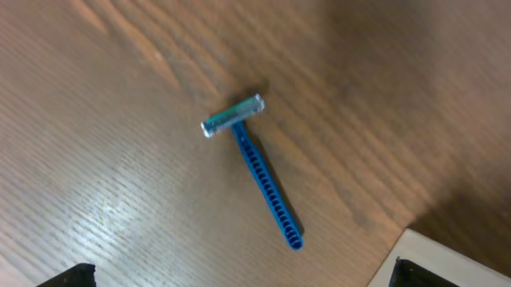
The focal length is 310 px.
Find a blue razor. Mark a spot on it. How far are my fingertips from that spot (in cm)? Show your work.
Where the fingertips would meet: at (233, 278), depth ~ 9.5 cm
Blue razor: at (256, 173), depth ~ 22.1 cm
Ahead = object depth - fingertip depth = 22.1 - 9.5 = 12.6 cm
Right of the fingertips ~ 1.5 cm
Down from the fingertips ~ -3.1 cm
Distance = sqrt(ahead**2 + right**2 + down**2) = sqrt(12.6**2 + 1.5**2 + (-3.1)**2) = 13.1 cm
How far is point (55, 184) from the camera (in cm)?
21.8
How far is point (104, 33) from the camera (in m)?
0.210
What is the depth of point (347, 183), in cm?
23.6
